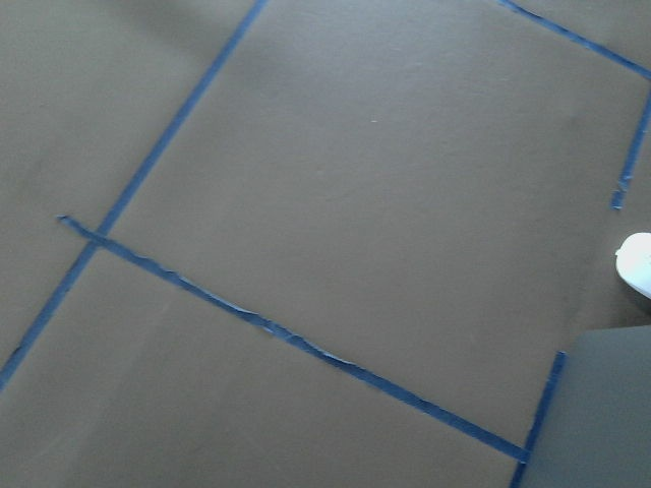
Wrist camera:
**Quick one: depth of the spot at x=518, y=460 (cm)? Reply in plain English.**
The spot at x=518, y=460 lies at roughly 38.0 centimeters from the camera.

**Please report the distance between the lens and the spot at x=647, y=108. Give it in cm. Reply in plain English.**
In camera coordinates, the spot at x=647, y=108 has a depth of 47.5 centimeters.

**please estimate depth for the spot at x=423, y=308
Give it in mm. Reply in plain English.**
Seen from the camera, the spot at x=423, y=308 lies at a depth of 404 millimeters.

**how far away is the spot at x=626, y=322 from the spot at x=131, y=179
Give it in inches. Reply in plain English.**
The Euclidean distance from the spot at x=131, y=179 to the spot at x=626, y=322 measures 17.8 inches.

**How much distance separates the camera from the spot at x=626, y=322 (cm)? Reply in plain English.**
Measured from the camera, the spot at x=626, y=322 is 41.6 centimeters away.

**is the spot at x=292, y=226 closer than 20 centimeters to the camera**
No

